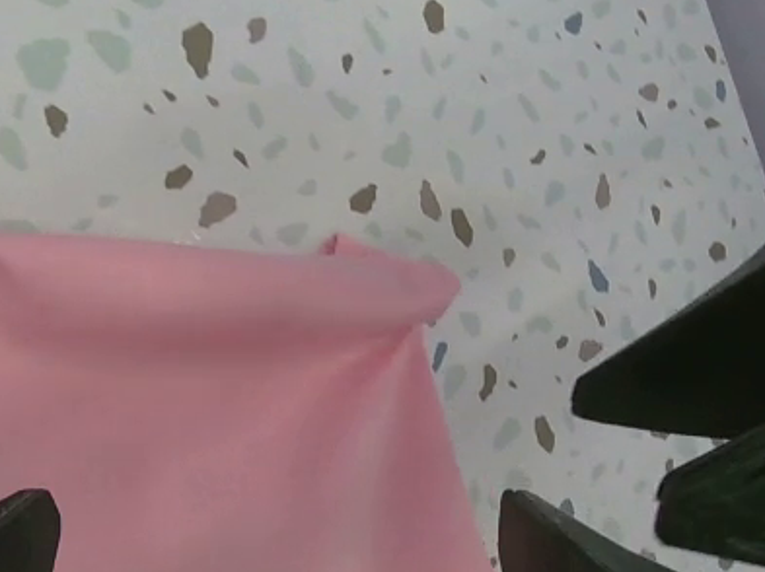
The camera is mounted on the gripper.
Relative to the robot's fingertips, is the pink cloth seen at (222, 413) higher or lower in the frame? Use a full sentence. In the frame, the pink cloth seen at (222, 413) appears higher than the robot's fingertips.
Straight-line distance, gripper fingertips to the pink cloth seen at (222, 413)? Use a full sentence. The pink cloth lies roughly 140 millimeters from the fingertips.
